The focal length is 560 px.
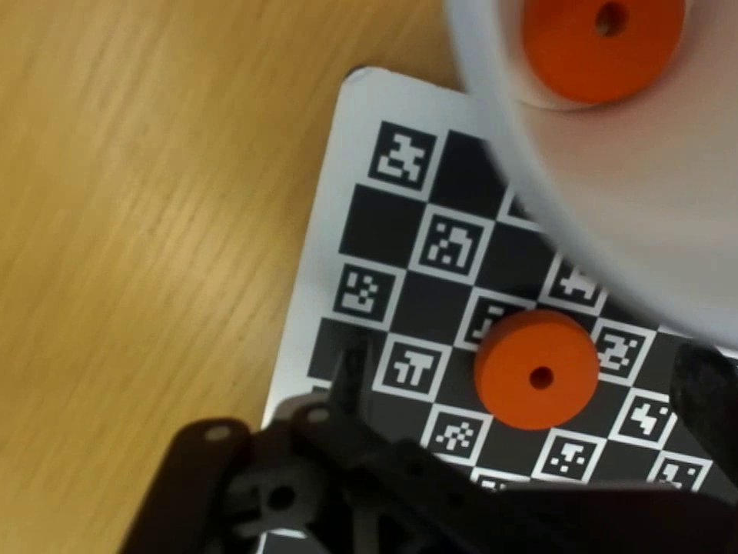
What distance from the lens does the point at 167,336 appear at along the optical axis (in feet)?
0.593

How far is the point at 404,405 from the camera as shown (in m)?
0.175

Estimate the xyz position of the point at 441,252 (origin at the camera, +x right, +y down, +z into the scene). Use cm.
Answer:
(2.1, -0.7, 15.9)

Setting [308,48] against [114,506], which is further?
[114,506]

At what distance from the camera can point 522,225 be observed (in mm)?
156

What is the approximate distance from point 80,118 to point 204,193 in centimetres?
3.5

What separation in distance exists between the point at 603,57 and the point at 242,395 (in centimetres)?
14.5

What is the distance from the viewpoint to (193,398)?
190 mm

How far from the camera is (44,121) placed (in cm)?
15.6

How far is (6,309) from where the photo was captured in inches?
7.00

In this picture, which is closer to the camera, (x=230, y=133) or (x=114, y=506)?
(x=230, y=133)

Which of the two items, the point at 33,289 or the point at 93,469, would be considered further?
the point at 93,469

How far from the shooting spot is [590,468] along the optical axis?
0.183m

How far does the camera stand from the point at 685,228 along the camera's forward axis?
3.20 inches

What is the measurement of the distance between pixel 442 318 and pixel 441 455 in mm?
48

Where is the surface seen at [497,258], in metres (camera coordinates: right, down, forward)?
(0.037, -0.005, 0.159)

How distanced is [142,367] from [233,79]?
3.71 inches

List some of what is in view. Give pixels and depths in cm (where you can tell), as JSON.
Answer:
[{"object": "orange ring", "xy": [520, 369]}, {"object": "patterned board", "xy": [431, 301], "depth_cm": 16.4}]
